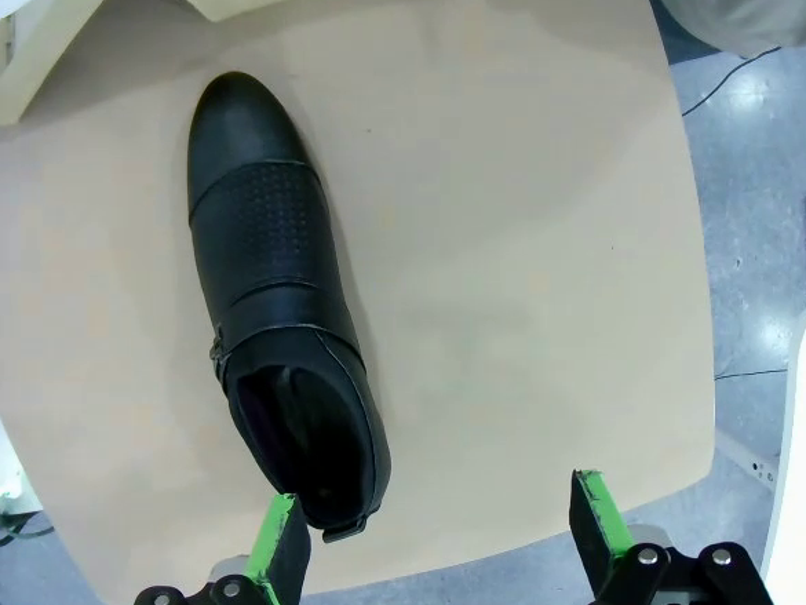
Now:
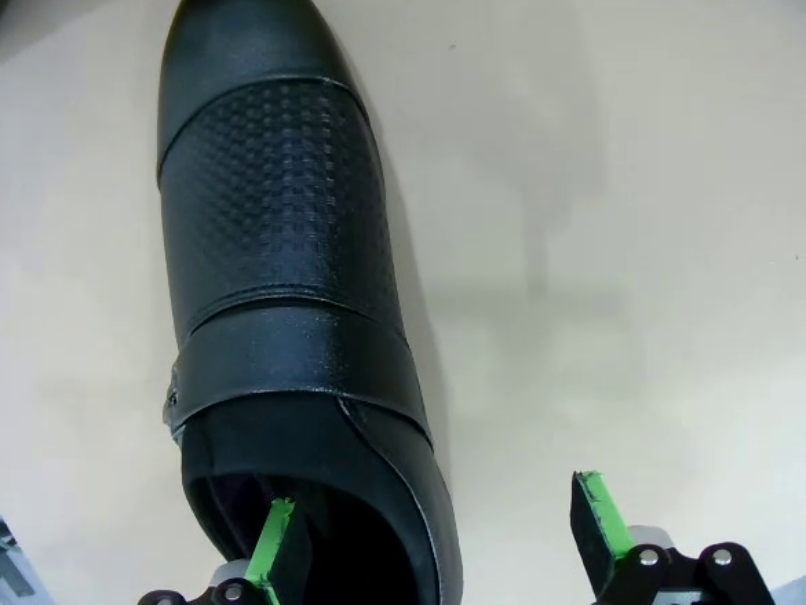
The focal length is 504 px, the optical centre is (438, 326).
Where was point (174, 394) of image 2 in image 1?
[218, 341]
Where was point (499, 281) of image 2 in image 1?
[405, 277]
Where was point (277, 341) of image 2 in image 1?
[282, 304]
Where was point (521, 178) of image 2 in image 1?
[415, 212]
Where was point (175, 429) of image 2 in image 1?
[223, 358]
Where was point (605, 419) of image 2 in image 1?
[483, 365]
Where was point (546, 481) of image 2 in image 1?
[448, 411]
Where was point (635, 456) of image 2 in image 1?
[509, 391]
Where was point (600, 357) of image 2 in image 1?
[474, 323]
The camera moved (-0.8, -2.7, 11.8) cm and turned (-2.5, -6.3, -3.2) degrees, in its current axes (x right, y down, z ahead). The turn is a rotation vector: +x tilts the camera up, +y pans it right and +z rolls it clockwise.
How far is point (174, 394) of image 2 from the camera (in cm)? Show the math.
Match in image 1: (218, 341)
Lens distortion: too large to triangulate
Estimated depth: about 12.5 cm
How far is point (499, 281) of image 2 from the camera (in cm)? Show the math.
Match in image 1: (405, 277)
Lens distortion: small
With the camera's turn undone = (405, 277) rotated by (2.5, 6.3, 3.2) degrees = (464, 255)
Parallax in x = 464 - 499 = -35 px
Pixels from centre = 464 - 438 = 26 px
Depth = (focal length * move right - pixels from centre * move ahead) / parallax = (504 * (-0.8) - 26 * 11.8) / (-35) = (-403.2 - 306.8) / (-35) = -710 / (-35) = 20.3 cm
